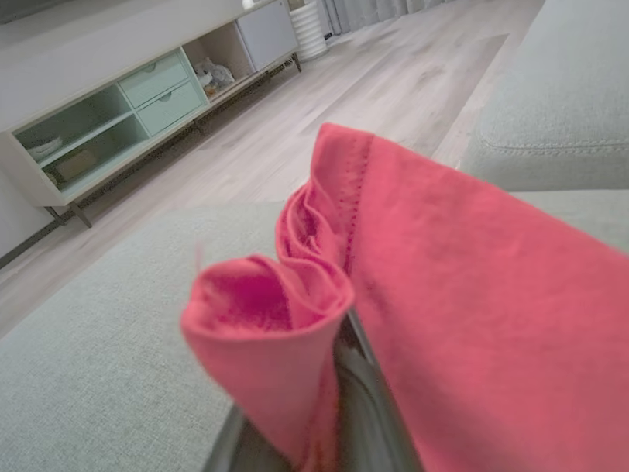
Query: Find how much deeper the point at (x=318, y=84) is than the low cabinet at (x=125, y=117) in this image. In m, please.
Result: 0.55
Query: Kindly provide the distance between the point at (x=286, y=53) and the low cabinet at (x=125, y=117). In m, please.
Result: 1.29
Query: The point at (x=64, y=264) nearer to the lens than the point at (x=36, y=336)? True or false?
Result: false
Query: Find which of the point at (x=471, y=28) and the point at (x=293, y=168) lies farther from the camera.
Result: point at (x=471, y=28)
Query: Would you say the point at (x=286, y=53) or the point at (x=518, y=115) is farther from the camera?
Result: point at (x=286, y=53)
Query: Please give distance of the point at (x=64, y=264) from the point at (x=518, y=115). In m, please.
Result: 1.70
